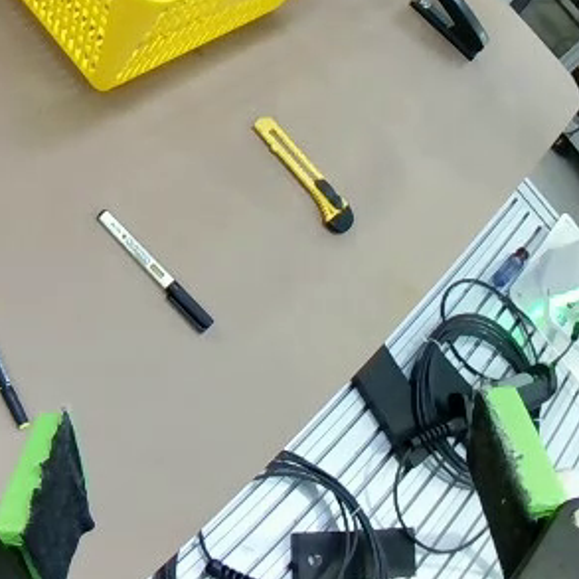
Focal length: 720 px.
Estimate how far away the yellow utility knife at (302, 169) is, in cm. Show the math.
Physical span ≈ 14.5 cm
Edges: (264, 116), (347, 230)
Apparent span = √((347 - 264)² + (230 - 116)²) = 141 px
Distance = focal length × physical span / apparent span = 720 × 14.5 / 141 = 74.0 cm
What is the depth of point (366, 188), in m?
0.762
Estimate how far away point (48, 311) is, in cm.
56.5
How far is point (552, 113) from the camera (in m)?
0.984
